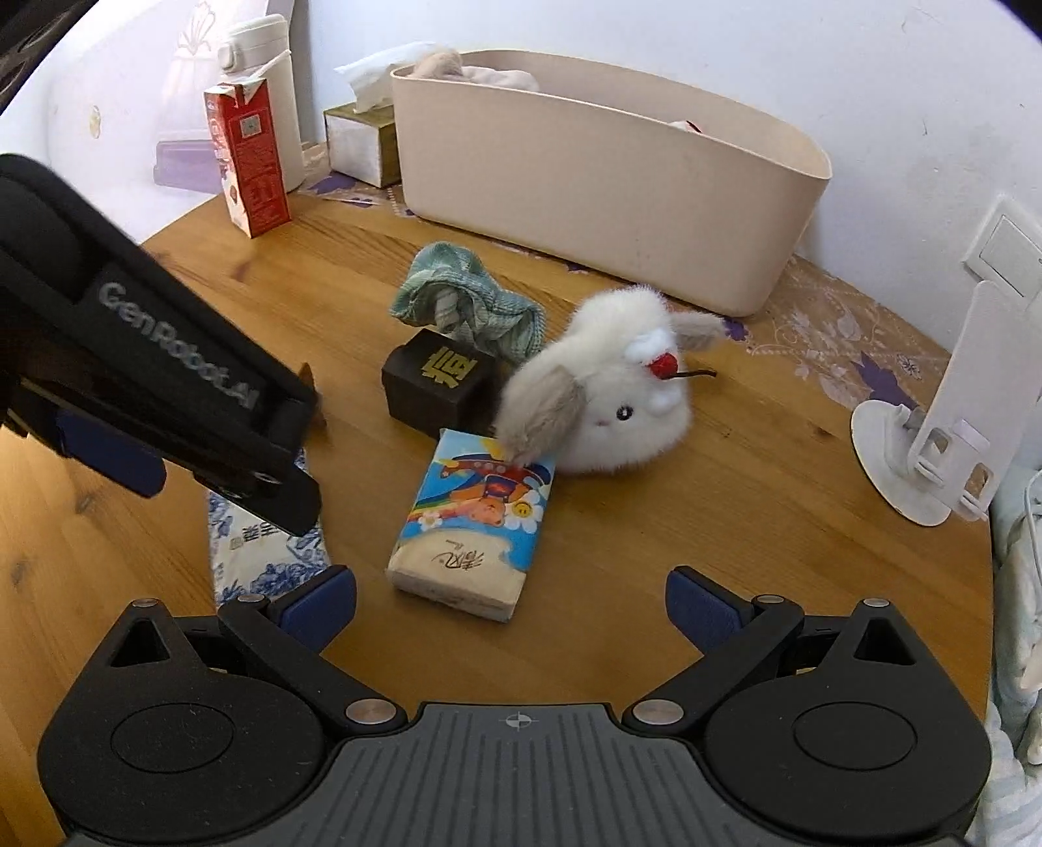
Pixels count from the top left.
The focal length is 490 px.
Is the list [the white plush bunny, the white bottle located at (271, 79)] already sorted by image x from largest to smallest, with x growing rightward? Yes
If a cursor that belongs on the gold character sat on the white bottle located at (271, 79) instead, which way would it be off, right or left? Left
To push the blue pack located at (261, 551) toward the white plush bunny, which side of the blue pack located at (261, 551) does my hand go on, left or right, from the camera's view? Left
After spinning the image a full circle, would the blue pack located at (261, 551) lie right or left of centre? Left
